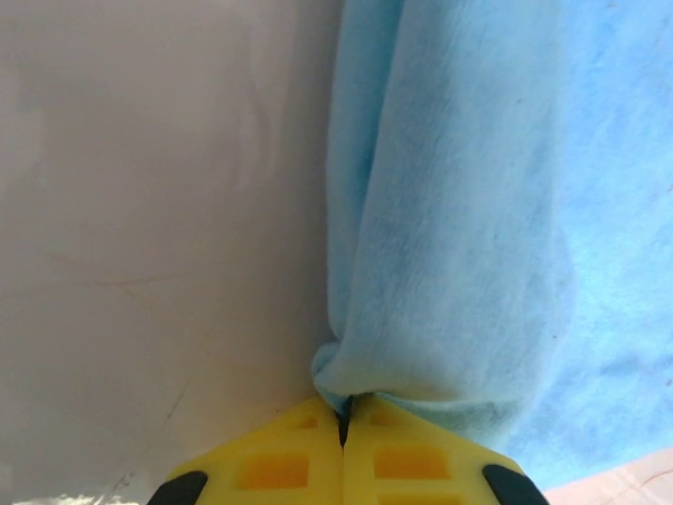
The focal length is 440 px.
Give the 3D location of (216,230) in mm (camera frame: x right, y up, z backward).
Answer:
(-20, 4, -72)

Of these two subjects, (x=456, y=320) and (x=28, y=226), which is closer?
(x=28, y=226)

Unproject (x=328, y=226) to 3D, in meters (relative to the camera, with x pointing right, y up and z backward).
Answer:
(-0.001, 0.005, -0.079)

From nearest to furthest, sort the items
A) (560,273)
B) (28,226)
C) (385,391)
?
1. (28,226)
2. (385,391)
3. (560,273)

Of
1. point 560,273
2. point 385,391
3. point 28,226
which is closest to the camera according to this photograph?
point 28,226

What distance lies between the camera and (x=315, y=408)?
8.4 cm

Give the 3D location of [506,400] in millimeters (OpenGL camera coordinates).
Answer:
(41, -36, -105)

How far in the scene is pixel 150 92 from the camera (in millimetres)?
62

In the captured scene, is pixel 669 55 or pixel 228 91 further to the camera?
pixel 669 55

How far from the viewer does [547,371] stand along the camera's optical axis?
0.369ft

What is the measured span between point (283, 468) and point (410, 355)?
0.03 m

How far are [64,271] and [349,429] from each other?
2.03 inches

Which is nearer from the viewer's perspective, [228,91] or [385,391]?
[228,91]

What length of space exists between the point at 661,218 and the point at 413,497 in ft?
0.35

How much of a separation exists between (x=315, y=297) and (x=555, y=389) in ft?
0.26

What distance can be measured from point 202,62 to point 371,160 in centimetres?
3.1

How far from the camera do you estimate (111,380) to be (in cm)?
7.4

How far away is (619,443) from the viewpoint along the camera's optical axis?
0.14 metres

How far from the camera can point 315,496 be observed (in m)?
0.06

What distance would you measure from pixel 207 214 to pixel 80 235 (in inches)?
0.74

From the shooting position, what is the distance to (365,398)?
0.286 ft

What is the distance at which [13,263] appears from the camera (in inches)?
2.48

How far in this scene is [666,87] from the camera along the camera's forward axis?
4.06 inches
